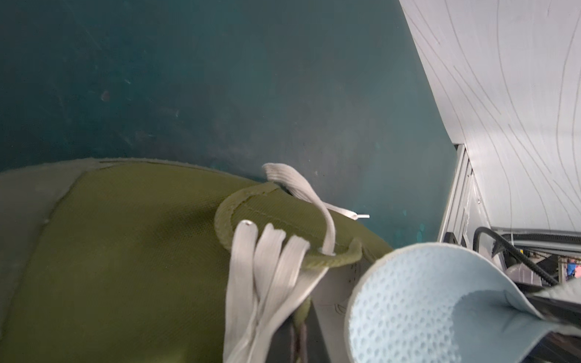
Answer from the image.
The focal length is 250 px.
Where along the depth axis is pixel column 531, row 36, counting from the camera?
It's about 14.3 inches away.
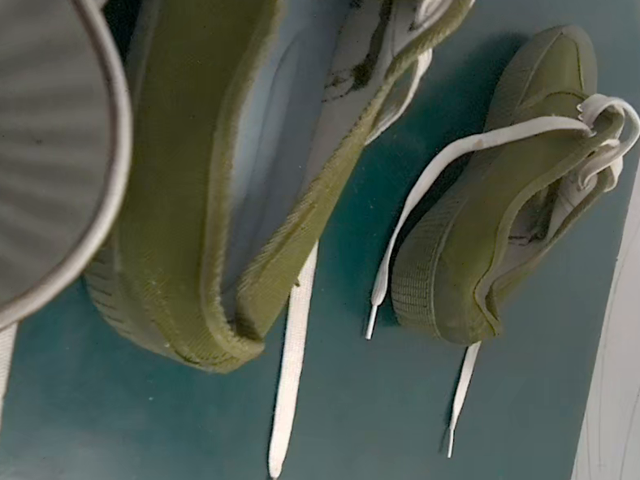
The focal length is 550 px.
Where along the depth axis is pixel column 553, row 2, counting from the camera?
It's about 17.6 inches away.
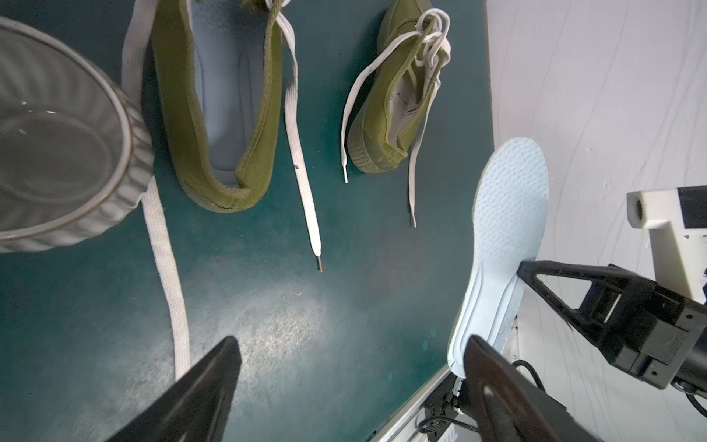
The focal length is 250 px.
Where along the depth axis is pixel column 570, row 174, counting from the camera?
It's about 20.7 inches away.
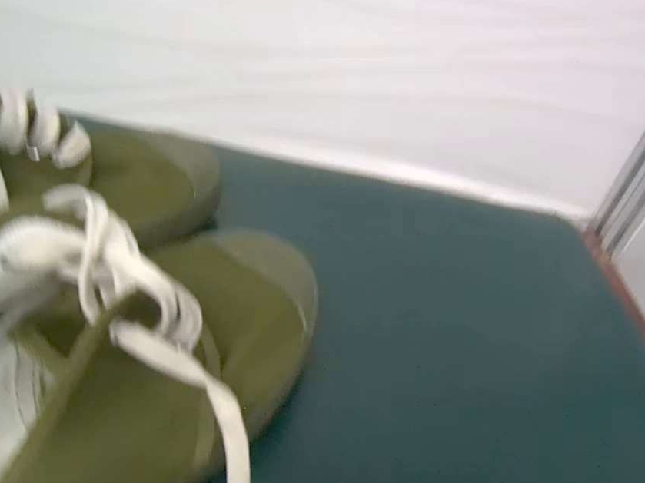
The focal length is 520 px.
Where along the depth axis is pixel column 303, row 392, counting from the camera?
It's about 11.4 inches away.
